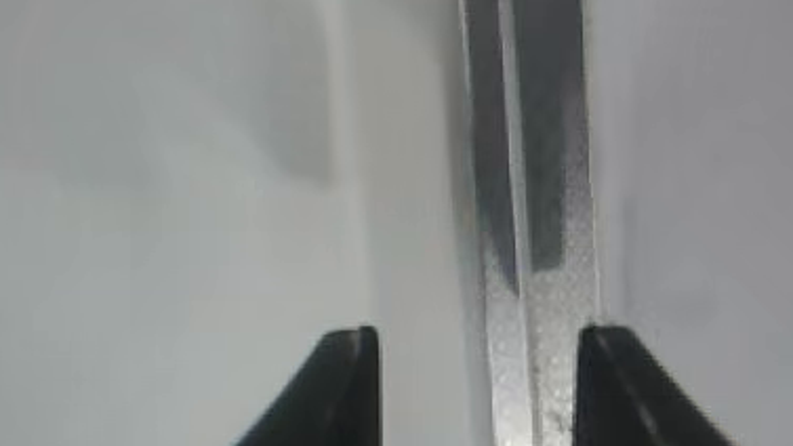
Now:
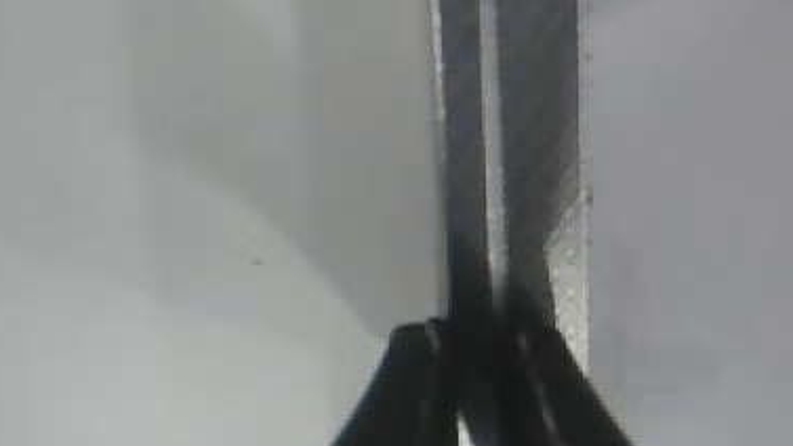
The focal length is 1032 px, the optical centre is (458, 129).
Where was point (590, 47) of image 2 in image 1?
[599, 75]
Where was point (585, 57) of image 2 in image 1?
[595, 83]
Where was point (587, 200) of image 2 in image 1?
[599, 202]
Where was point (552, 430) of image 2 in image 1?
on the gripper
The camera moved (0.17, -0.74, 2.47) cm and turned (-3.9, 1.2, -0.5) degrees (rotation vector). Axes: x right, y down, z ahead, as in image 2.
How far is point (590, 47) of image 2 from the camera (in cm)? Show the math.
Match in image 1: (599, 75)
Lens distortion: small
Corrected for the turn = (599, 75) rotated by (3.9, -1.2, 0.5) degrees = (579, 6)
Shift in y = 6 − 47 = -41 px
Pixels from centre = 6 − 129 = -123 px
Depth = (focal length × move down − pixels from centre × move ahead) ÷ shift = (1032 × (-0.74) − (-123) × 2.47) ÷ (-41) = (-763.68 − (-303.81)) ÷ (-41) = -459.87 ÷ (-41) = 11.2 cm
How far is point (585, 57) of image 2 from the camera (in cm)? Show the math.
Match in image 1: (595, 83)
Lens distortion: small
Corrected for the turn = (595, 83) rotated by (3.9, -1.2, 0.5) degrees = (574, 14)
Shift in y = 14 − 57 = -43 px
Pixels from centre = 14 − 129 = -115 px
Depth = (focal length × move down − pixels from centre × move ahead) ÷ shift = (1032 × (-0.74) − (-115) × 2.47) ÷ (-43) = (-763.68 − (-284.05)) ÷ (-43) = -479.63 ÷ (-43) = 11.2 cm
